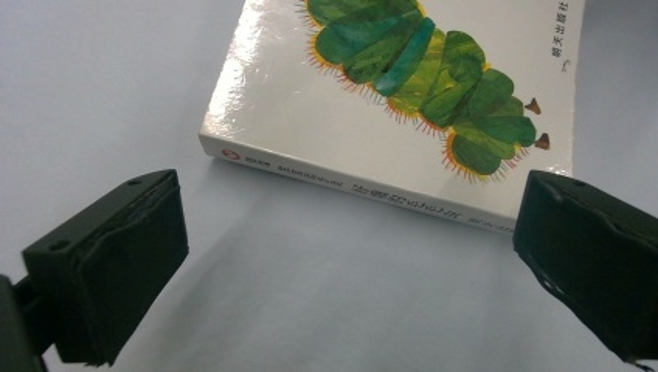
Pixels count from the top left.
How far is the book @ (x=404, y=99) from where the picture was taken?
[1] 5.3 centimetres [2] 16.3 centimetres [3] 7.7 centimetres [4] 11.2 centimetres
4
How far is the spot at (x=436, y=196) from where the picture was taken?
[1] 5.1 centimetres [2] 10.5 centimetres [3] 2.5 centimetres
2
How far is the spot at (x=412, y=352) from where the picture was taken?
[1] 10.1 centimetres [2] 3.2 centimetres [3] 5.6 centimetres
1
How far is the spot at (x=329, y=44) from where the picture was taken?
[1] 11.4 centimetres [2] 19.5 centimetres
1
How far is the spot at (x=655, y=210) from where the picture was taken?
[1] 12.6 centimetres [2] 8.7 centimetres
1
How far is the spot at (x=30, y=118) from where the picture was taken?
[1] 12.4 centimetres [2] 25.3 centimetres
1
